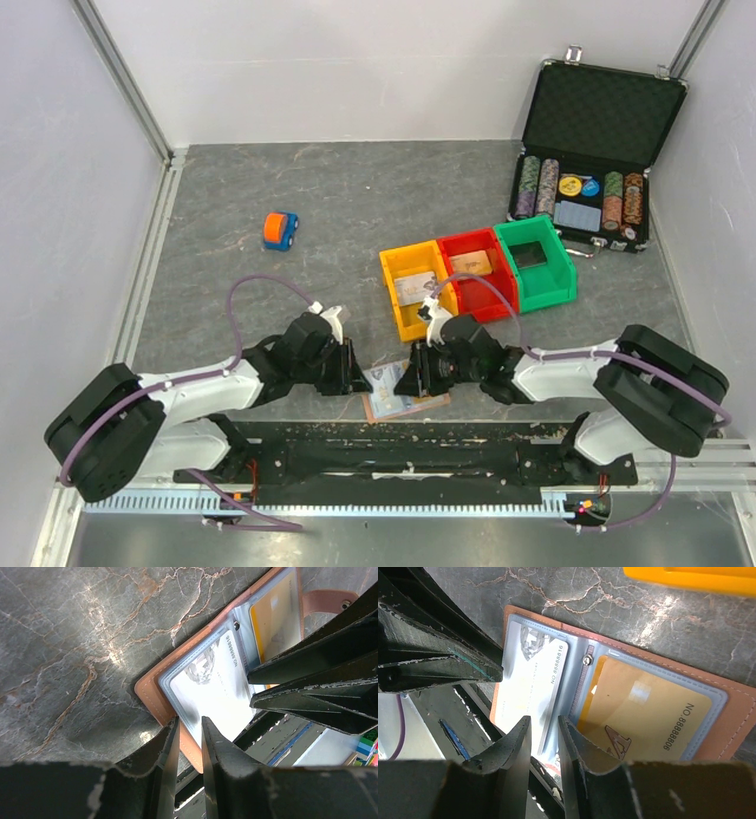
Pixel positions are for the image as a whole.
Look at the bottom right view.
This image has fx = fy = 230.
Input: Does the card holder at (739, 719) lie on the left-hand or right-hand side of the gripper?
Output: Right
